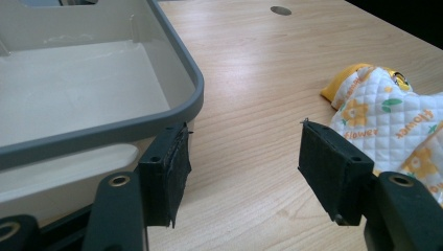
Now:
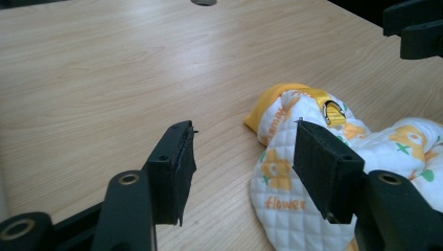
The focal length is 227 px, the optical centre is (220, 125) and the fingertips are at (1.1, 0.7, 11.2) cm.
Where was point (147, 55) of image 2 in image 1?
[244, 42]
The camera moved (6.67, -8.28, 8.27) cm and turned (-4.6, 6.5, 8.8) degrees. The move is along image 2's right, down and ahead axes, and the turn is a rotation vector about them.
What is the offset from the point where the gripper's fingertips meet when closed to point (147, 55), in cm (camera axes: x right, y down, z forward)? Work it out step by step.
Match in image 1: (244, 42)
Lens distortion: small
Without the rotation = (244, 42) rotated by (4.6, -6.5, -8.8) degrees = (204, 20)
Shift in x = 204 − 147 = 57 px
Pixels from centre = 204 − 220 = -16 px
Depth = (focal length × move right − pixels from centre × move ahead) ÷ shift = (227 × 6.67 − (-16) × 8.27) ÷ 57 = (1514.09 − (-132.32)) ÷ 57 = 1646.41 ÷ 57 = 28.9 cm
Right of the camera = (x − centre x) × depth ÷ focal length = (147 − 220) × 28.9 ÷ 227 = -9.3 cm
Down from the camera = (y − centre y) × depth ÷ focal length = (55 − 125) × 28.9 ÷ 227 = -8.9 cm
From the fingertips = (right, down, depth) − fingertips = (-9.3, -8.9, 28.9) − (1.1, 0.7, 11.2) = (-10.4, -9.6, 17.7) cm
Is that point where the fingertips would close? no
